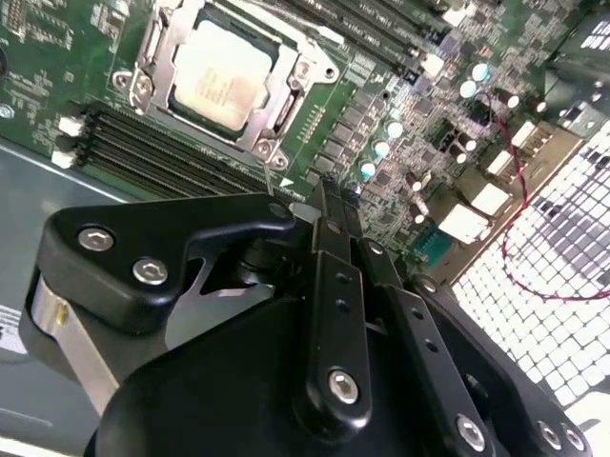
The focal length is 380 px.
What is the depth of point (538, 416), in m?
0.080
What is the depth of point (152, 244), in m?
0.078
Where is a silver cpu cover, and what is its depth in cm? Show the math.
Position in the image: (195, 62)
Edges: (147, 29), (295, 114)
Size in the image = √((295 - 147)² + (114 - 29)²) = 171 px
Physical size ≈ 8.2 cm
Depth = focal length × physical size / size in the image = 380 × 8.2 / 171 = 18.2 cm
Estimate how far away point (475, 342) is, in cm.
9.8
